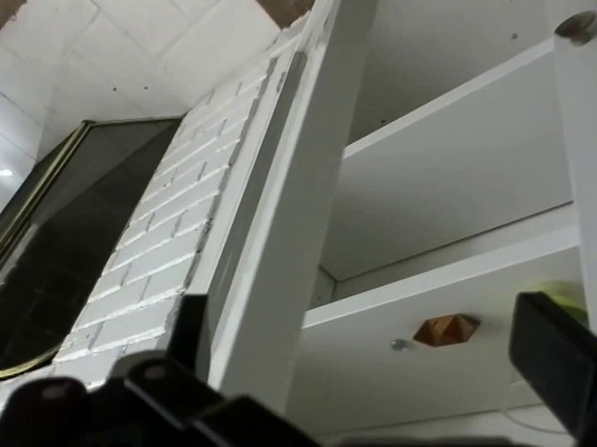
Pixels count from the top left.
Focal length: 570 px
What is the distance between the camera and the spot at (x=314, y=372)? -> I'd estimate 75.2 centimeters.
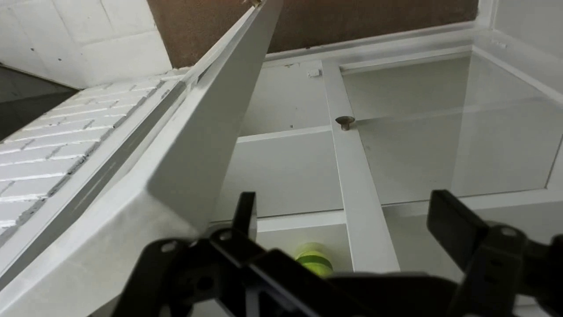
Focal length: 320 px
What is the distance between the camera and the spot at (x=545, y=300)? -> I'd estimate 11.3 centimeters.
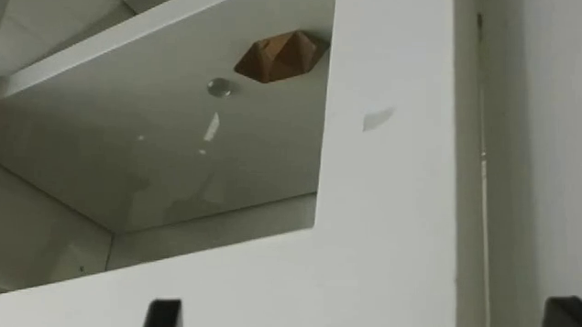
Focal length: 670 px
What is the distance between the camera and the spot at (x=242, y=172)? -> I'd estimate 64.3 centimeters.
